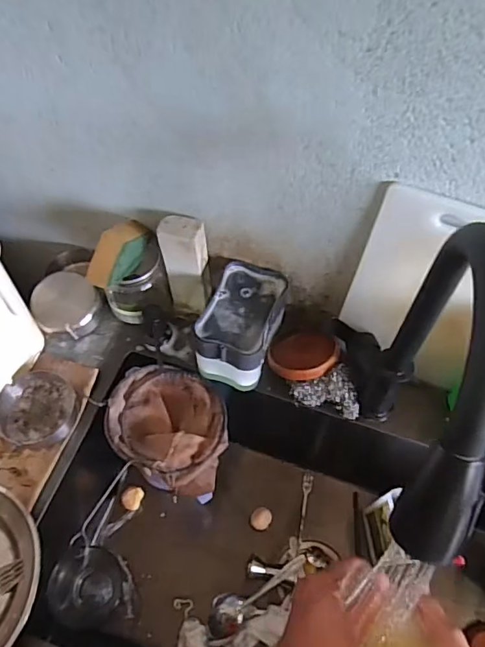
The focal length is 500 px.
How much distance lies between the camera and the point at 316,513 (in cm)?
81.1

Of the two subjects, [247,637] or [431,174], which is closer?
[431,174]

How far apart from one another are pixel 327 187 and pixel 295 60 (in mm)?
137

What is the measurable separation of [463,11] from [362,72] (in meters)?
0.08

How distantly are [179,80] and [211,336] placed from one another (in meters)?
0.29

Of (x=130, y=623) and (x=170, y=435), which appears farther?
(x=130, y=623)

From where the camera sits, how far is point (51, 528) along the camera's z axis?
0.75 m

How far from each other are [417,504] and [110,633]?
58.6 centimetres

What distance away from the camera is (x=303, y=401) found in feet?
2.19

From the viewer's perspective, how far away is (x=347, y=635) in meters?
0.46

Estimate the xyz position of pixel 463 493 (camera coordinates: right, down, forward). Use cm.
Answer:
(14.5, 11.2, 32.7)

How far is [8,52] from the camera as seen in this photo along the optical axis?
0.52m

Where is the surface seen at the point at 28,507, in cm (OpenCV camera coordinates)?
(-25.7, 22.1, 59.8)

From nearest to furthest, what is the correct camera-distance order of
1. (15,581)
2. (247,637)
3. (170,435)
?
(15,581) → (170,435) → (247,637)

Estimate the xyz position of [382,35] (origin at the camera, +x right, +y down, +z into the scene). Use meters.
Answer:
(0.109, -0.224, 0.385)

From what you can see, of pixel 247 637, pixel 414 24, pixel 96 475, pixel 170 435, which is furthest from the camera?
pixel 96 475

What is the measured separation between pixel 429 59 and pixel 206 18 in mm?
187

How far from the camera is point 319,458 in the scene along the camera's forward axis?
0.89 meters

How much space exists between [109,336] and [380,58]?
0.51 m

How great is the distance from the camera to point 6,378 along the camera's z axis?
0.65 meters

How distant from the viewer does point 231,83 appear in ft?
1.52

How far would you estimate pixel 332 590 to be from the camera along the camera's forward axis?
511 millimetres

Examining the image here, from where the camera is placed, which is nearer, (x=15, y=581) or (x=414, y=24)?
(x=414, y=24)
